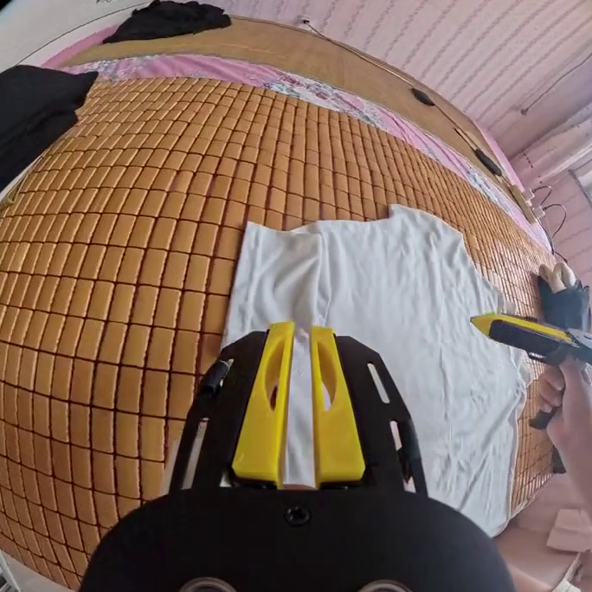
Compare the depth of pixel 367,382 and pixel 237,167. Which is farther?

Pixel 237,167

Tell me if pixel 372,135 is nearer to the camera than 0.92 m. Yes or no?

Yes

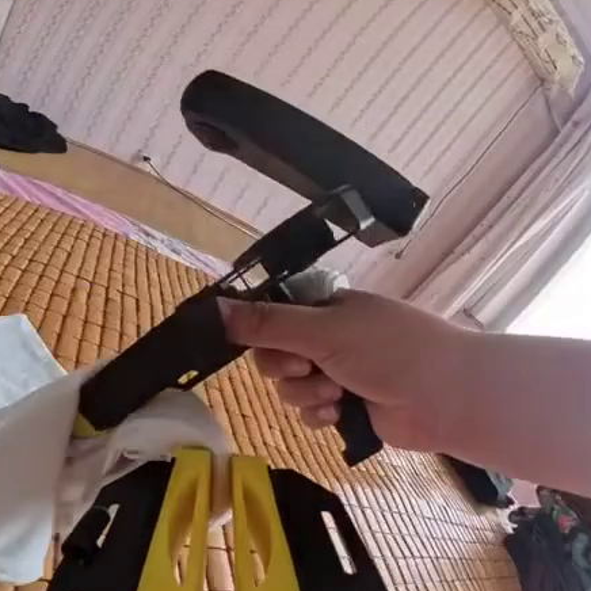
Compare the depth of pixel 466,182 and pixel 82,576. Which is farther?

Pixel 466,182

Tell me if pixel 197,185 is nearer to the camera than 4 m. Yes or no?

Yes

